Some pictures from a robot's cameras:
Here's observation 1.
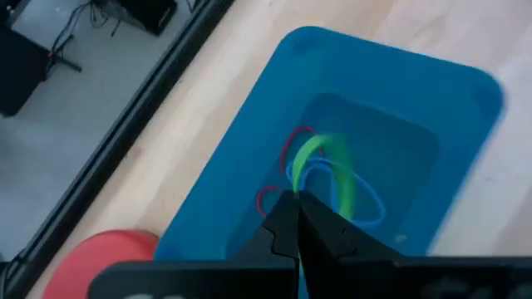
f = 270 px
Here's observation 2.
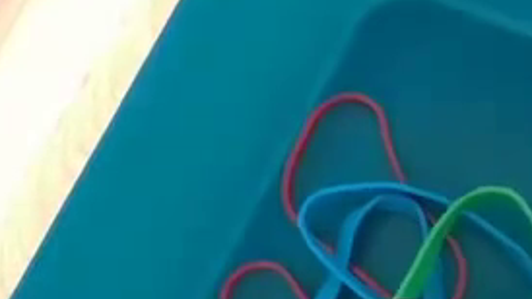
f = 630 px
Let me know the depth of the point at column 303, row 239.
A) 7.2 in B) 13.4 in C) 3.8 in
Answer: A) 7.2 in
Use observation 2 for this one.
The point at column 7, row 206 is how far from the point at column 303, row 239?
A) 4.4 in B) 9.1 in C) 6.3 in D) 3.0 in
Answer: A) 4.4 in
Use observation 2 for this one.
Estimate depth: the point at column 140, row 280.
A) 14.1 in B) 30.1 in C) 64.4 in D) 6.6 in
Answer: D) 6.6 in
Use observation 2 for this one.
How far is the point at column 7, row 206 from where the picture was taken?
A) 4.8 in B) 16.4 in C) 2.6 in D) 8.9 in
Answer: D) 8.9 in
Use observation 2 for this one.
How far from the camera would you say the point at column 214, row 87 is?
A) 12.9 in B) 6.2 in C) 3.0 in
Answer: B) 6.2 in
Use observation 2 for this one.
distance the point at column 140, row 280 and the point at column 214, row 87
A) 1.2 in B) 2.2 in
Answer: B) 2.2 in
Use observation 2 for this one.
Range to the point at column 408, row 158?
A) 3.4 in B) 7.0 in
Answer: B) 7.0 in
